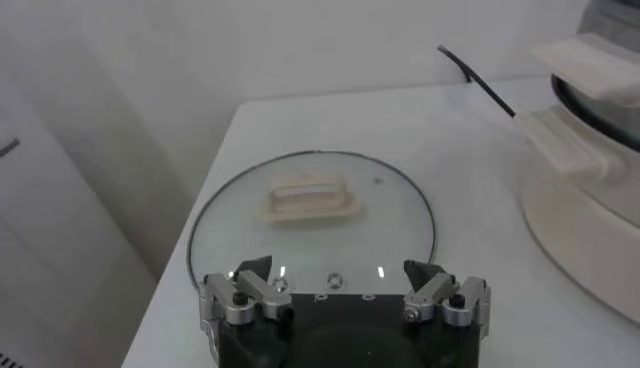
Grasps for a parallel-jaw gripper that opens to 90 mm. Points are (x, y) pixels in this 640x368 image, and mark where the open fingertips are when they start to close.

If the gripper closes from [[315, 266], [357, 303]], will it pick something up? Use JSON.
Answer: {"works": true}

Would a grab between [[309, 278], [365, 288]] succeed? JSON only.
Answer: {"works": false, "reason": "slips"}

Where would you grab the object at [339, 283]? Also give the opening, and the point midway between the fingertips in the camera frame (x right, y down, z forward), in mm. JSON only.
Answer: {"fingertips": [[322, 267], [351, 300]], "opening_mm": 45, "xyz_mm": [14, 92, 311]}

